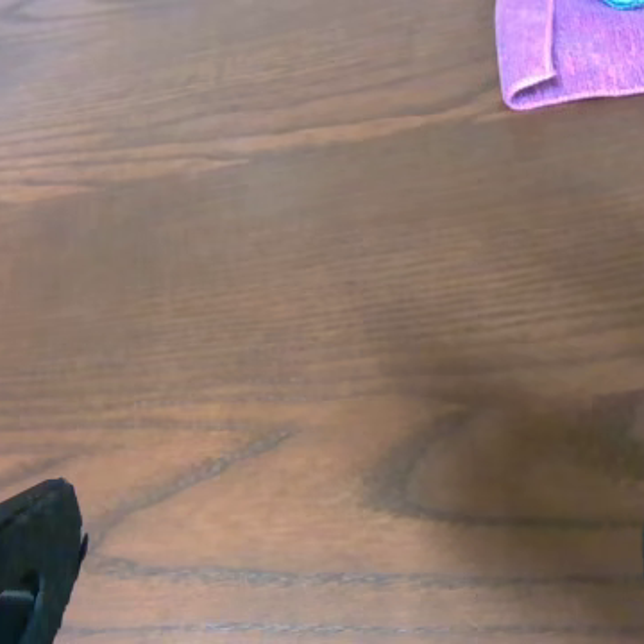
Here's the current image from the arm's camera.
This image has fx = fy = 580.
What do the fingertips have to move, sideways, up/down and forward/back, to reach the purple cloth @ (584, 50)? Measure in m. right by 0.134, up by 0.074 and forward by 0.313
